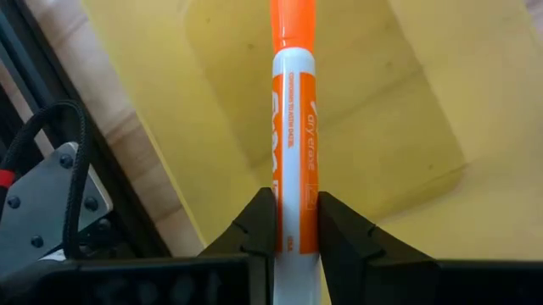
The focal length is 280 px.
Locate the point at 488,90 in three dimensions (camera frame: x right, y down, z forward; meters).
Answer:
(0.110, -0.033, 0.139)

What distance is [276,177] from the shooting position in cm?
9.5

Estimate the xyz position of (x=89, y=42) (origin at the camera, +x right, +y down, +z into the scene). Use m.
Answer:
(-0.125, -0.076, 0.184)

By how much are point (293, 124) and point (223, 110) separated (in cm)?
8.6

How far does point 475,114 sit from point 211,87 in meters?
0.148

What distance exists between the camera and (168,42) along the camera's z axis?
0.561 feet

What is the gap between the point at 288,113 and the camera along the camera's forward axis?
96 millimetres

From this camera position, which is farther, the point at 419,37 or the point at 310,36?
the point at 419,37

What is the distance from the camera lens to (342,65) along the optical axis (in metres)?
0.152

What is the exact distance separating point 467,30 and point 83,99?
9.41 inches

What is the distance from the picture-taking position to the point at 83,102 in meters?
0.190

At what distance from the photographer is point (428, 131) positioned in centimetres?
14.7

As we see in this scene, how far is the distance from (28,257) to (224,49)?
0.607 ft

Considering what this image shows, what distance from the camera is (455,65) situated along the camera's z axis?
0.462ft

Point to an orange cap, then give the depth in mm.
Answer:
[293,24], 101 mm

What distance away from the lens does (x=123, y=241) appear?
0.577ft

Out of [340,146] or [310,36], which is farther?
[340,146]
